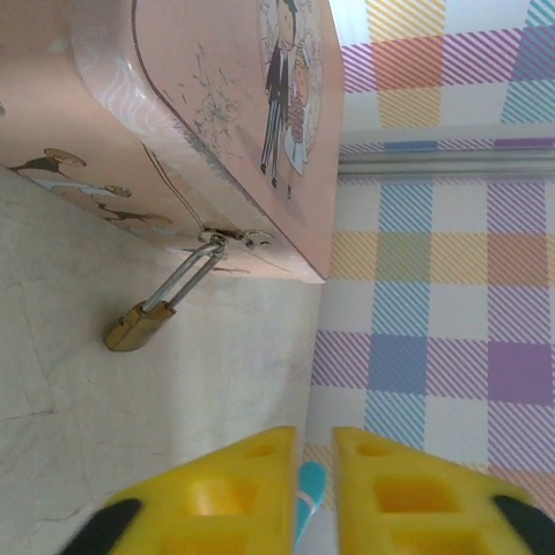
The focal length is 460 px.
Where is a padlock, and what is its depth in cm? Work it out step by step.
Pixel: (135, 328)
Opposite edges: (113, 350), (225, 238)
Span in the image = sqrt((225 - 113)^2 + (350 - 238)^2) = 158 px
Real span: about 7.7 cm
Depth = focal length * real span / span in the image = 460 * 7.7 / 158 = 22.4 cm
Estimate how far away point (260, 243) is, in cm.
22.5
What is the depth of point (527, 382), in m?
0.651
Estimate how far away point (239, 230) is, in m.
0.210
